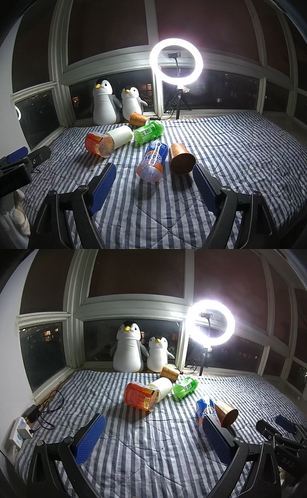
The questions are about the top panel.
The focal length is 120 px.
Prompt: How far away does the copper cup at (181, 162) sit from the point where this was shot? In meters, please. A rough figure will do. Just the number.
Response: 0.31

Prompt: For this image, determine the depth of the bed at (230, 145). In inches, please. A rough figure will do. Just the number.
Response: 16

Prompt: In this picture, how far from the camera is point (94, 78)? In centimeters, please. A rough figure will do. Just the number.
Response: 67

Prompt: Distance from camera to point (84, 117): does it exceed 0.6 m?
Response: yes

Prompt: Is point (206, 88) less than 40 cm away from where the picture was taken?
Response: no

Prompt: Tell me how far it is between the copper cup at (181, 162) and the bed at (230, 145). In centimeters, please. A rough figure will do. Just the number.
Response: 25

